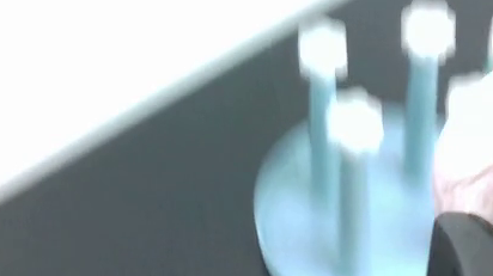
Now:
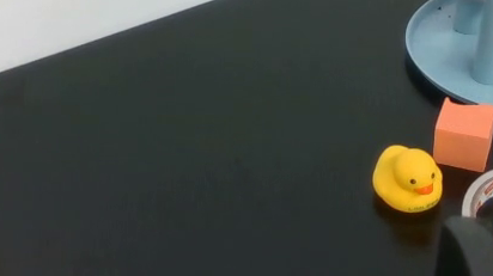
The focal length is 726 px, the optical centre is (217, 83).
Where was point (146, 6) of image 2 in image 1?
out of view
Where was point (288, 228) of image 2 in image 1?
out of view
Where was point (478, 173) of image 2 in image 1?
out of view
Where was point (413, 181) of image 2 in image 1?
out of view
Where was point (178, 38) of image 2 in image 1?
out of view
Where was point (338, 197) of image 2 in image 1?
out of view
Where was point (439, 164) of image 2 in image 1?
out of view
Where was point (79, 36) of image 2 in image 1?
out of view
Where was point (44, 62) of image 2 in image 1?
out of view
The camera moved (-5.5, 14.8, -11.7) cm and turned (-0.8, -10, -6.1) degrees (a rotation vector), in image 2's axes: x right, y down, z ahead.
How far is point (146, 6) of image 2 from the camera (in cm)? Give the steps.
In image 1: out of view, so can't triangulate
Depth ≈ 72.7 cm
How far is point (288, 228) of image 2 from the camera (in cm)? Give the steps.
In image 1: out of view, so can't triangulate
Depth ≈ 50.7 cm
